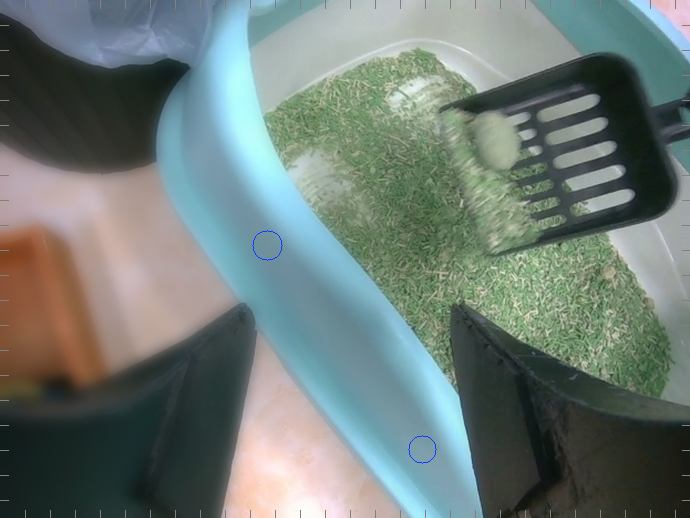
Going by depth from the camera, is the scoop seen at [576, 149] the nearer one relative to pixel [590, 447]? No
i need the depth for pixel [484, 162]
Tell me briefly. Maybe 245 mm.
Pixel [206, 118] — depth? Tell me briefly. 186 mm.
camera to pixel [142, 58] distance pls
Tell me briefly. Estimated at 164 mm.
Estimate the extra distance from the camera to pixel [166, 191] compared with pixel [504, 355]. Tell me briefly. Around 137 mm deeper.
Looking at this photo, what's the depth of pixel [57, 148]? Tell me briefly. Approximately 272 mm.
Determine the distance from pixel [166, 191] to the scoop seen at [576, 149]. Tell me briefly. Around 236 mm.
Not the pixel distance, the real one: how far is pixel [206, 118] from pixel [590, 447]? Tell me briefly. Around 180 mm.
